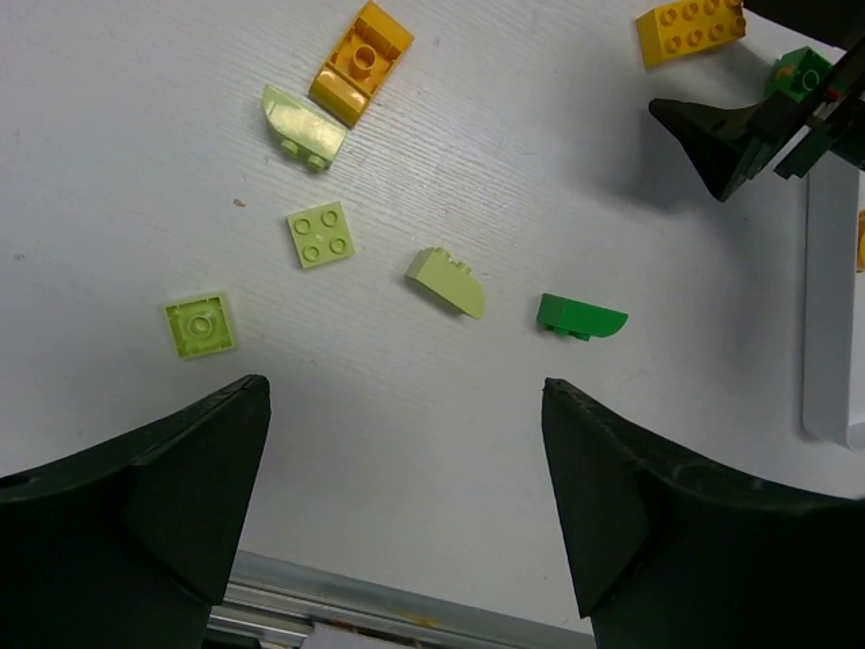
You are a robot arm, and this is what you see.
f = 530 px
**If the orange brick at (362,62) were nudged slightly rightward in the image, would it get farther sideways from the brighter yellow-green square?**
yes

**From the camera, which is not to the left of the other, the brighter yellow-green square or the orange brick at (362,62)?**
the orange brick

